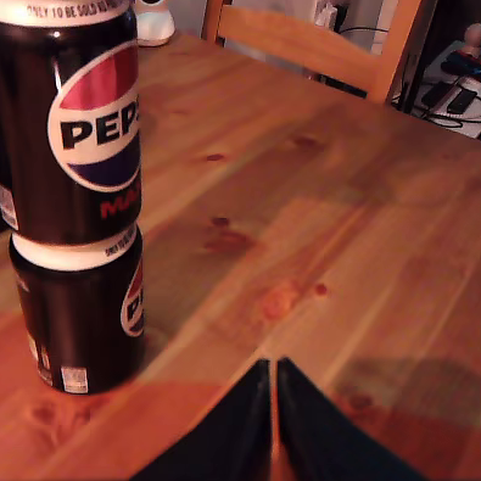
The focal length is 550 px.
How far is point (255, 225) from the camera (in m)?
0.474
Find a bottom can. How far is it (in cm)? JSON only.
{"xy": [79, 291], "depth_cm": 26.7}
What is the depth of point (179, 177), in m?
0.519
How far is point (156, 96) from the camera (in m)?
0.640
